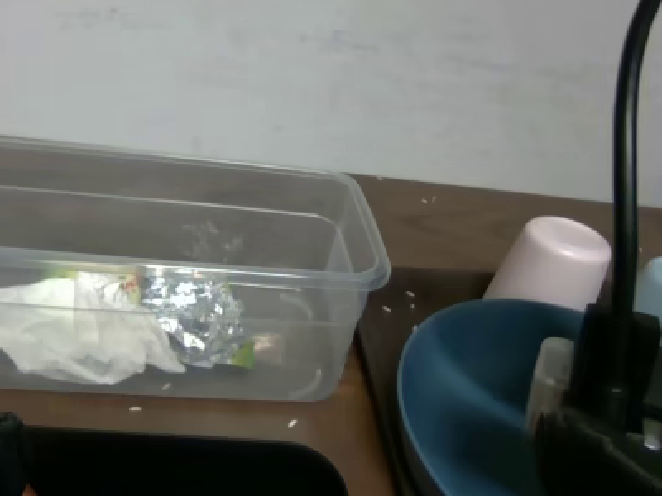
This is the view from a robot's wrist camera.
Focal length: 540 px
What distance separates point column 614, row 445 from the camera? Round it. Somewhere near 0.08 m.
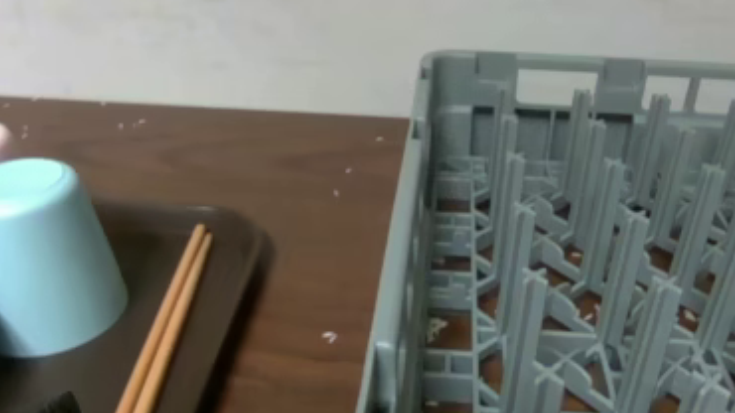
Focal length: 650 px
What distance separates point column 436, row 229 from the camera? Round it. Somewhere near 0.42 m.
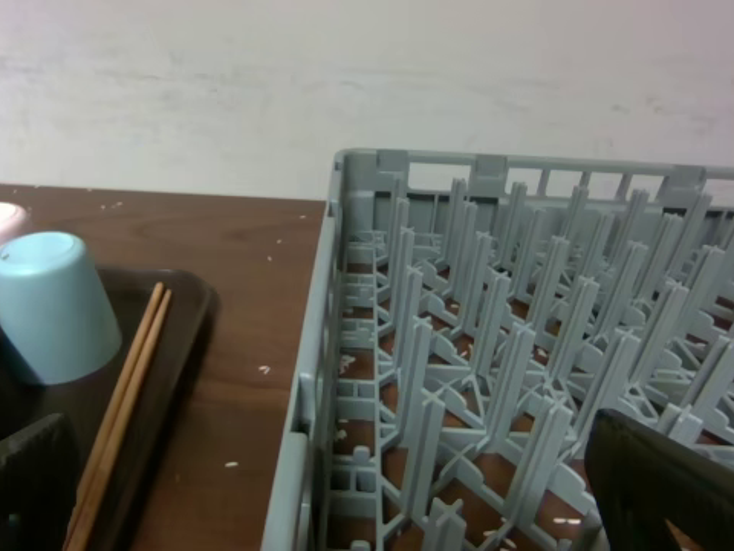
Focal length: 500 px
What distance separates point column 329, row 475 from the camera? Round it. Somewhere near 0.26 m.
